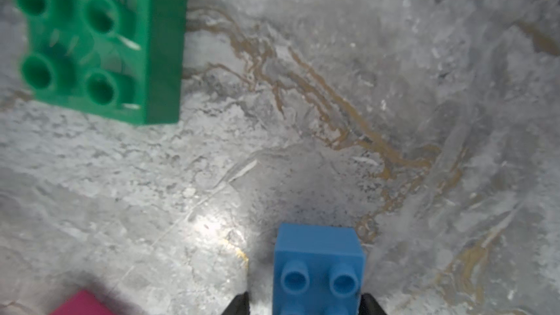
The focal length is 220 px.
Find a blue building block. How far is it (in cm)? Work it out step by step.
Pixel: (319, 255)
Endpoints: (273, 303), (357, 306)
Apparent span = √((357 - 273)² + (306 - 303)²) = 84 px
True span ≈ 3.0 cm
Distance from the camera = focal length × true span / apparent span = 220 × 3.0 / 84 = 7.9 cm
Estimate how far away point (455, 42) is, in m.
0.077
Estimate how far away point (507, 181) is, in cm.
8.9
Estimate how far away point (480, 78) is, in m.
0.080
